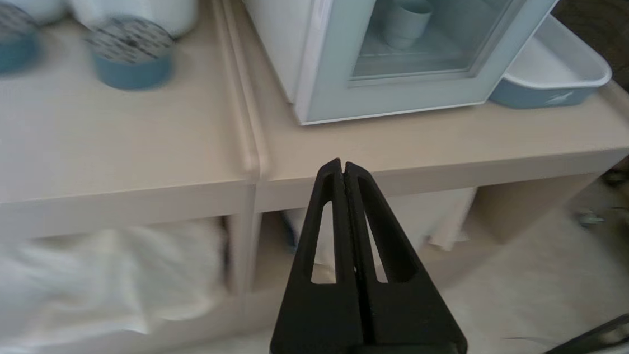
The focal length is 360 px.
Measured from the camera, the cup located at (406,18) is 64.0 centimeters away.
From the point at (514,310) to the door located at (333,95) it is 144.2 centimeters.
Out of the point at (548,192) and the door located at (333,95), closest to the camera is the door located at (333,95).
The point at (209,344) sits 117.6 centimeters from the camera.
